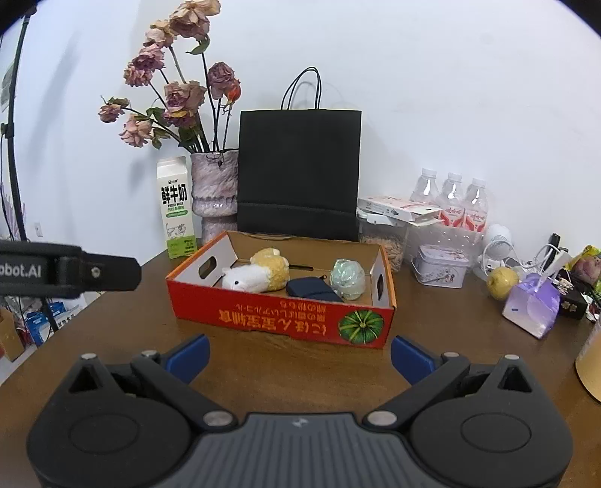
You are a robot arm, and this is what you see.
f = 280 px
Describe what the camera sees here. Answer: A black two-fingered gripper with blue pads reaches over a brown table against a white wall. A low red cardboard box in the middle holds a plush toy and a few other small items. Behind and around it are a vase of flowers, a black paper bag, a drink carton, clear bottles and assorted clutter.
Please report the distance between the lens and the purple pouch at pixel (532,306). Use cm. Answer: 36.9 cm.
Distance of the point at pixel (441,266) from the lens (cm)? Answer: The depth is 51.2 cm.
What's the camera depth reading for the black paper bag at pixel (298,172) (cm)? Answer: Somewhere near 52.7 cm.
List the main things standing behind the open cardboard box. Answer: Carton, flower vase, black paper bag
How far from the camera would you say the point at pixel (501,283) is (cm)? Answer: Approximately 45.0 cm.
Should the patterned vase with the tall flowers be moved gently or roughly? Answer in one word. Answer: Gently
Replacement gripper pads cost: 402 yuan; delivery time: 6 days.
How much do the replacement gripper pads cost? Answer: The replacement gripper pads cost 402 yuan.
